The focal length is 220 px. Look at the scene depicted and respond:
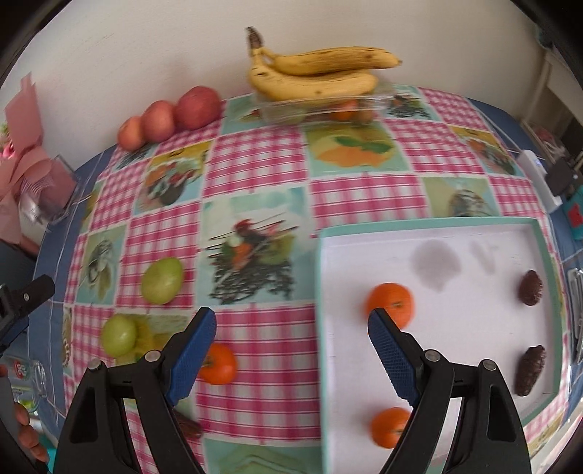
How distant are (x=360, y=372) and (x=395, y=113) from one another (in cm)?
35.0

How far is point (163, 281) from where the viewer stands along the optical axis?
0.585ft

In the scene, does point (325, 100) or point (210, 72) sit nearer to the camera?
point (325, 100)

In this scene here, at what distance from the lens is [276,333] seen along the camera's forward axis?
0.178m

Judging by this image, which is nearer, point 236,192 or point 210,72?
point 236,192

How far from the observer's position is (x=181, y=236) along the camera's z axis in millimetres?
229

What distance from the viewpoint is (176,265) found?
0.624 feet

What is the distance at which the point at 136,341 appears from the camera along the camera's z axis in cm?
18.8

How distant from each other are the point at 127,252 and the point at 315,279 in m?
0.238

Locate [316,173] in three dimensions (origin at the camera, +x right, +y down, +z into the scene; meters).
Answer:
(0.028, -0.083, 0.229)

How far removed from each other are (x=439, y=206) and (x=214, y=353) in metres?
0.257

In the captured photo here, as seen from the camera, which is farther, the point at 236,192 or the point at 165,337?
the point at 236,192

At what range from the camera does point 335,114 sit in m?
0.252

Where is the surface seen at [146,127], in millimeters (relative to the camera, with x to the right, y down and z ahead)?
(-248, -211, 283)

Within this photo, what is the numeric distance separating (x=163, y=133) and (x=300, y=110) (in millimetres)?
244

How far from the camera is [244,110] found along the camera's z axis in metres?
0.316

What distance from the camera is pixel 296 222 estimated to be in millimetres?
215

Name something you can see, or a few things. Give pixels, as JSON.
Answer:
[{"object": "power strip", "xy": [539, 180]}]
